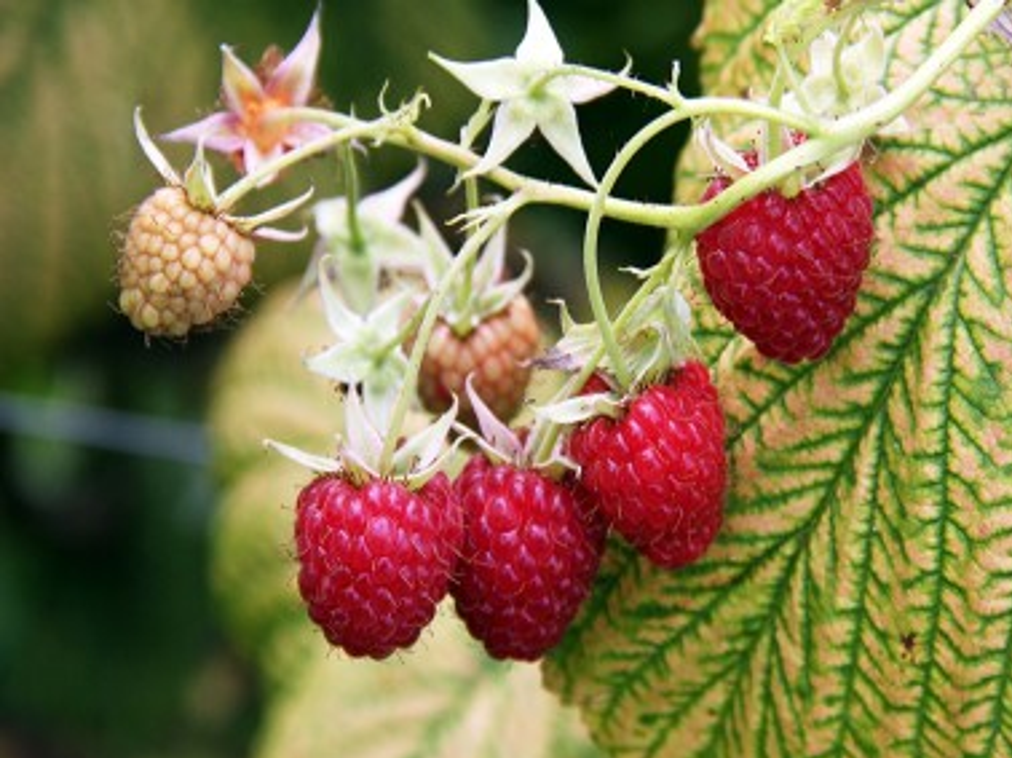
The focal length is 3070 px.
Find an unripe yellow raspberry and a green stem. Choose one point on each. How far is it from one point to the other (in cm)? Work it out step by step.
Unripe yellow raspberry: at (180, 266), depth ≈ 32.3 cm
Green stem: at (432, 320), depth ≈ 33.2 cm
Difference across the image ≈ 2.6 cm
Depth difference = 33.2 − 32.3 = 0.9 cm
Total distance = √(difference across the image² + depth difference²) = √(2.6² + 0.9²) = 2.8 cm
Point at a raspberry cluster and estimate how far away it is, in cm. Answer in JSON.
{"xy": [515, 528], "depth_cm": 34.3}
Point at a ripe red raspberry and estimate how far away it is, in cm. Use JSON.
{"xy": [523, 558], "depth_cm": 34.3}
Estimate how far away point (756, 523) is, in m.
0.37
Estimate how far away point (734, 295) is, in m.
0.33
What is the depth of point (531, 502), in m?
0.34
